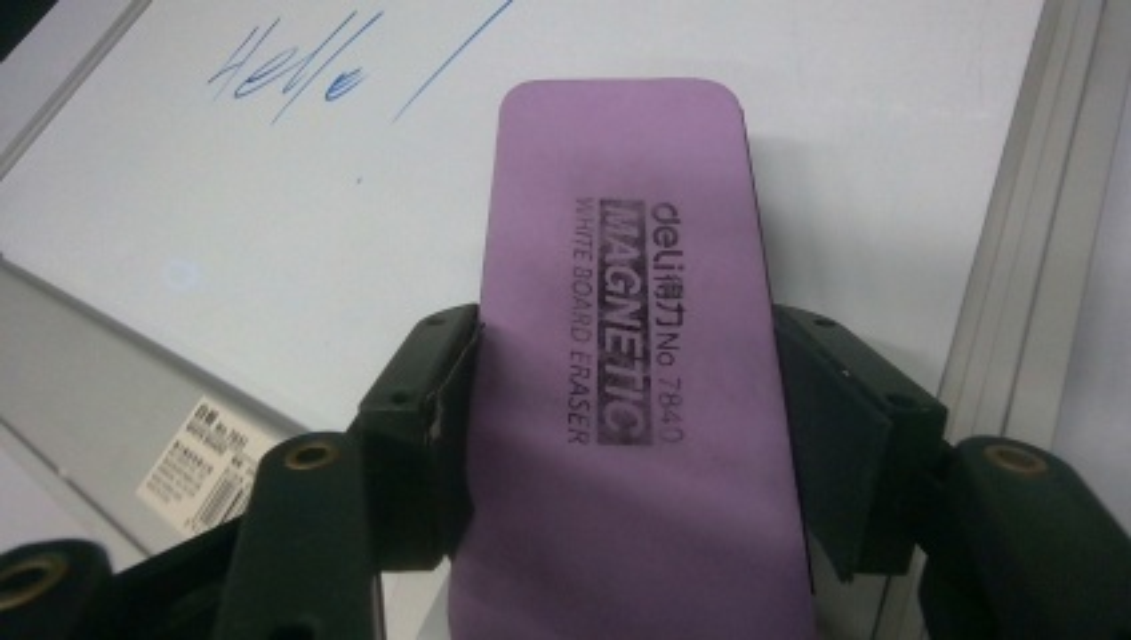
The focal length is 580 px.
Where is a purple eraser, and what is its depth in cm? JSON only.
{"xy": [628, 361], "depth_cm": 8.6}
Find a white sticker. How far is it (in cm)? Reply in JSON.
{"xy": [206, 462], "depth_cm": 15.9}
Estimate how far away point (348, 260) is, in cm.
18.5
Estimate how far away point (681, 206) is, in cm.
9.5
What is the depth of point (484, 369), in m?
0.089
